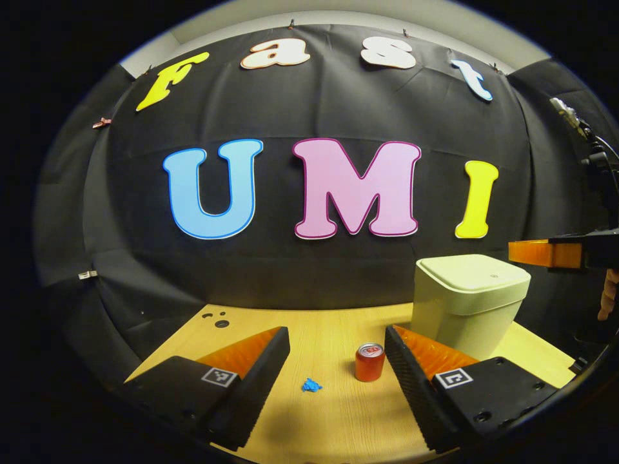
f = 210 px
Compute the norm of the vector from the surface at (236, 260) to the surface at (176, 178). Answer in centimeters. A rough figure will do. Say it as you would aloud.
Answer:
Thirty-six centimetres
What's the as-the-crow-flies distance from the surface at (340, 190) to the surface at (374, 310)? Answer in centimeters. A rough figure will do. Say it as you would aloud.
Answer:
Fifty-one centimetres
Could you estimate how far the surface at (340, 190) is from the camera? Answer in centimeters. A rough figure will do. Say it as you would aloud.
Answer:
Fifty-six centimetres
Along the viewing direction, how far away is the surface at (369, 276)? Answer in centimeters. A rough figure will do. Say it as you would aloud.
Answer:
Sixty-three centimetres
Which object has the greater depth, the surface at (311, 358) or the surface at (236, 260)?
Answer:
The surface at (236, 260)
